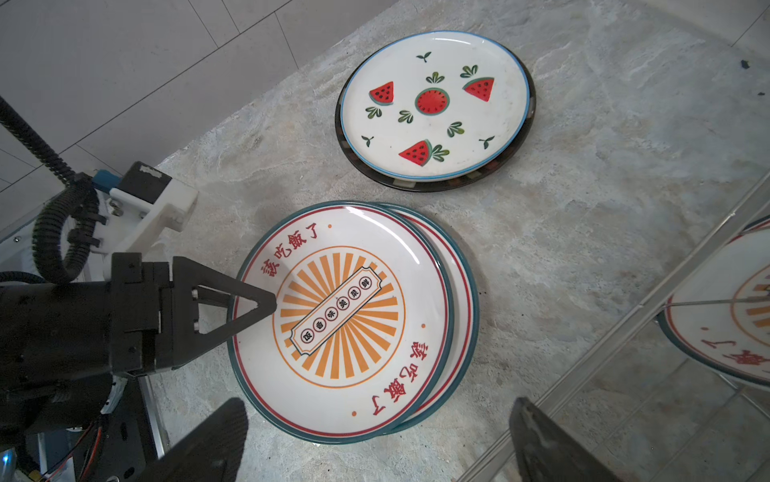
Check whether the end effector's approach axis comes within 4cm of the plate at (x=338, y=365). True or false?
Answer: false
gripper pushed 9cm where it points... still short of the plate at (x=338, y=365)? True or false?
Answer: true
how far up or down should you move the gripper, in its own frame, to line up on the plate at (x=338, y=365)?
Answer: 10.1cm down
